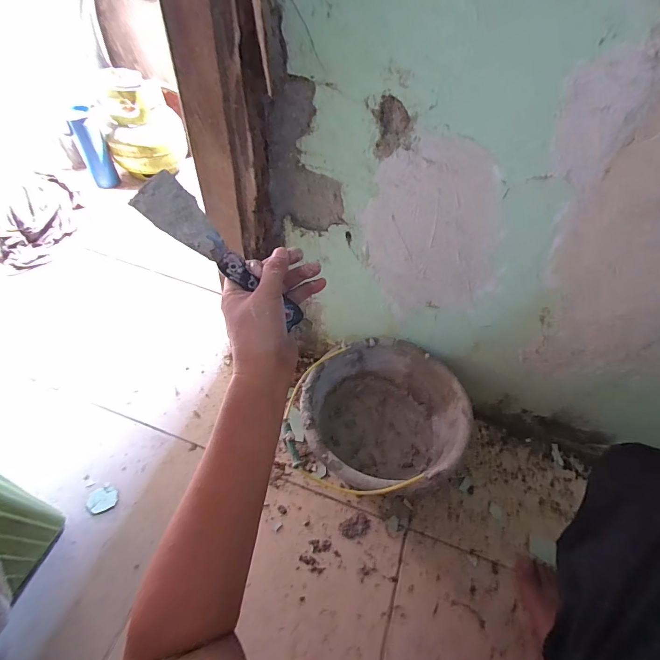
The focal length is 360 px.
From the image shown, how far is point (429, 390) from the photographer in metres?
0.716

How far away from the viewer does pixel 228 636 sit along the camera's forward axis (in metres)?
0.310

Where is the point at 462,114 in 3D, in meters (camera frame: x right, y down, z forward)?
(0.148, -0.241, 0.399)

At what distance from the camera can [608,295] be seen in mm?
497

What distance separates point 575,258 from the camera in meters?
0.473

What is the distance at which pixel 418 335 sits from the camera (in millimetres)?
710

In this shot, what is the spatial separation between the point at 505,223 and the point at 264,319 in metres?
0.353

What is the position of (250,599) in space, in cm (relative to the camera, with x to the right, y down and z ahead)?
(-13.9, 47.4, 62.9)

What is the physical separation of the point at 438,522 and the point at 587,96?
2.301ft

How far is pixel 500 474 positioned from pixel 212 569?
0.662 meters

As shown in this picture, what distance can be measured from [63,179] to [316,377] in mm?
1102

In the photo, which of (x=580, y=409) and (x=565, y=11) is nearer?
(x=565, y=11)

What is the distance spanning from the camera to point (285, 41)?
1.330 feet

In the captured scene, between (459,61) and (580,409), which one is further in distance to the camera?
(580,409)

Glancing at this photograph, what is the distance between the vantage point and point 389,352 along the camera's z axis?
28.78 inches

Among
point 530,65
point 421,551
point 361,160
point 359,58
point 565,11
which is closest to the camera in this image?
point 565,11

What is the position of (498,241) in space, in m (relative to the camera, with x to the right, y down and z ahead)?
(0.233, -0.123, 0.494)

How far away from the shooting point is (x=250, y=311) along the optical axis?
321 mm

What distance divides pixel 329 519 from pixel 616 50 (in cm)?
77.7

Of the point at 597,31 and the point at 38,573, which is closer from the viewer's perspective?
the point at 597,31

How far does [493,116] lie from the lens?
392 mm

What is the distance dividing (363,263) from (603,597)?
0.519 m

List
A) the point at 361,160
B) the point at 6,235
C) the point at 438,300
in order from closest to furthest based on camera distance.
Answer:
the point at 361,160
the point at 438,300
the point at 6,235
